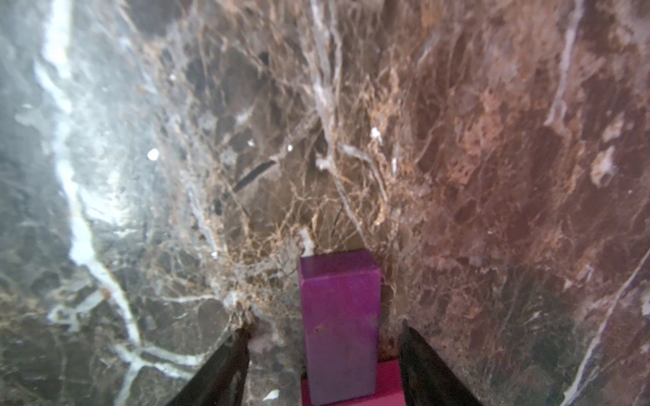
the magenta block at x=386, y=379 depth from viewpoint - 0.105 m
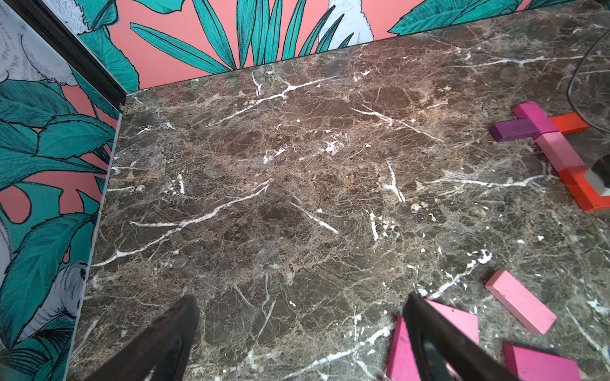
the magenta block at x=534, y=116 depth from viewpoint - 0.360 m
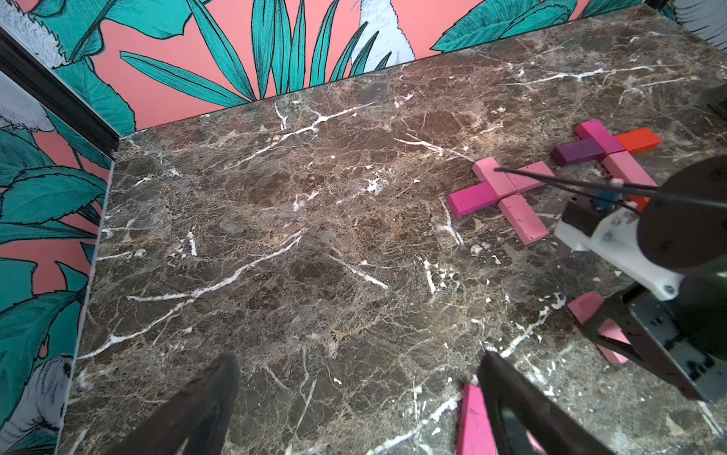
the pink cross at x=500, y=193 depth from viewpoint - 0.345 m
